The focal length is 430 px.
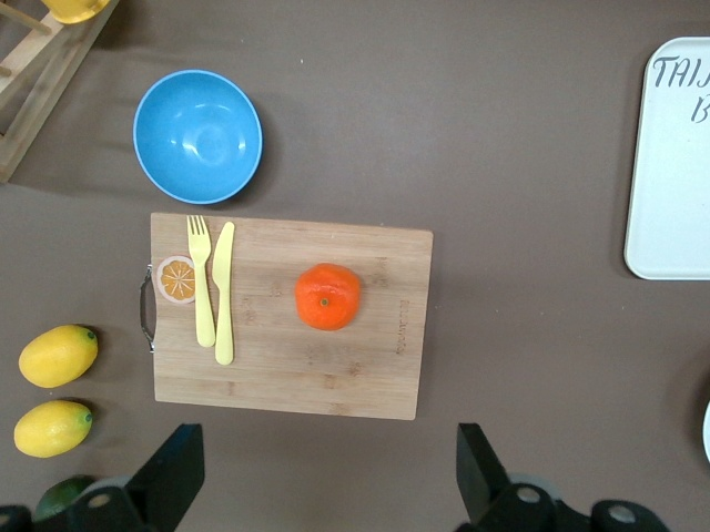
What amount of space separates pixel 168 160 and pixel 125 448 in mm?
377

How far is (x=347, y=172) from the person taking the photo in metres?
0.494

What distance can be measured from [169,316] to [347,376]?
228mm

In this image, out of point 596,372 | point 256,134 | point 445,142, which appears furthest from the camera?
point 596,372

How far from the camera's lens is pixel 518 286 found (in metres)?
0.512

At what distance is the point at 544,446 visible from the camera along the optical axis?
546mm

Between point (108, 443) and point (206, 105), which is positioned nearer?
point (206, 105)

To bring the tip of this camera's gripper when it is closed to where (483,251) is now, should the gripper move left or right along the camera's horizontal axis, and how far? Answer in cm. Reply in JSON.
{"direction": "right", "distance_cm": 15.7}

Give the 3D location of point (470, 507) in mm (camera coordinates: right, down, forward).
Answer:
(34, 72, 130)

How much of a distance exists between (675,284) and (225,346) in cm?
54.2

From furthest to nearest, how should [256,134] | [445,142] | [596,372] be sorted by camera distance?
1. [596,372]
2. [445,142]
3. [256,134]

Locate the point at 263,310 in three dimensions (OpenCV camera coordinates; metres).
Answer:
(-0.113, 0.048, 0.513)

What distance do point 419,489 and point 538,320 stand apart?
26.7cm

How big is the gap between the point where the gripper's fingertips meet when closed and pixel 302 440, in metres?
0.421

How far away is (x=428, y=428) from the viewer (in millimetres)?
544

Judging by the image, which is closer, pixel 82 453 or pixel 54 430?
pixel 54 430

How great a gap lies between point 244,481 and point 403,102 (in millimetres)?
513

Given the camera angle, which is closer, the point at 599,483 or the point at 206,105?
the point at 206,105

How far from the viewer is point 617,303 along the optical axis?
51.3 centimetres

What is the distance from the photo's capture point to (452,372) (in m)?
0.532

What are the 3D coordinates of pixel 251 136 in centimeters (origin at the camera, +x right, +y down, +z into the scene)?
(-11.7, -14.6, 46.6)

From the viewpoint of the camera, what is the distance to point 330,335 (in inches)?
20.33

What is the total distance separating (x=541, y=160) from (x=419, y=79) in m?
0.166

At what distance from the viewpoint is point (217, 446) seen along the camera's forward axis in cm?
55.4

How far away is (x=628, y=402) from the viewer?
0.534 m

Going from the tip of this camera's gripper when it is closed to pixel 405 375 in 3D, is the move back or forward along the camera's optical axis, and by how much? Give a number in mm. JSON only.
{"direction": "forward", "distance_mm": 358}

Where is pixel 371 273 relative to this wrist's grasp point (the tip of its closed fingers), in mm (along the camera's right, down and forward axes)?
(25, -59, 338)
